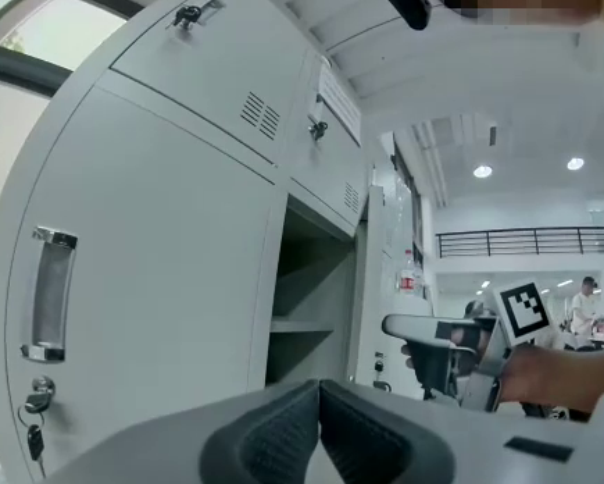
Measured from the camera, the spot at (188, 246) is 21.4 centimeters away.
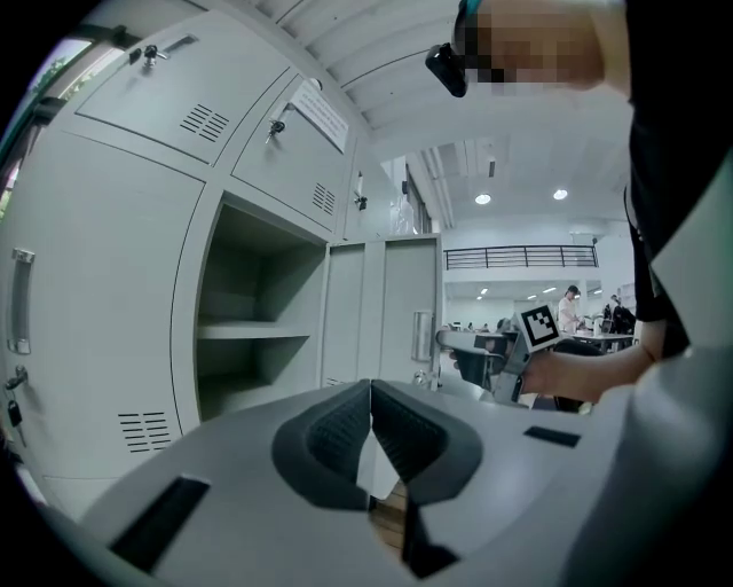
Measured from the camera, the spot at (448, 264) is 542.6 centimeters away.
